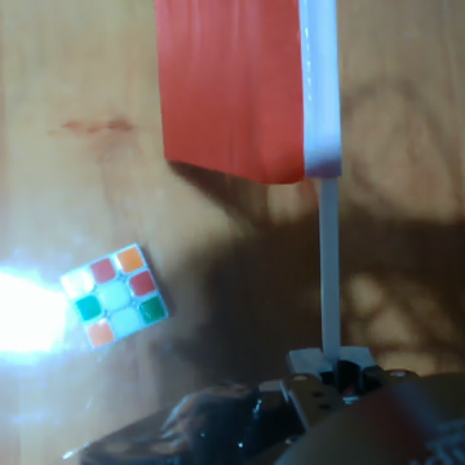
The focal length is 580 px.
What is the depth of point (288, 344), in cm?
46.4
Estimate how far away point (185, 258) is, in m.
0.45
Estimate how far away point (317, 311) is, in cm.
47.1
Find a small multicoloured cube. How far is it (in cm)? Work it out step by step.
Location: (110, 288)
Opposite edges: (78, 312), (153, 280)
Apparent span = √((153 − 78)² + (312 − 280)²) = 82 px
Actual span ≈ 5.2 cm
Depth = focal length × actual span ÷ apparent span = 580 × 5.2 ÷ 82 = 36.8 cm
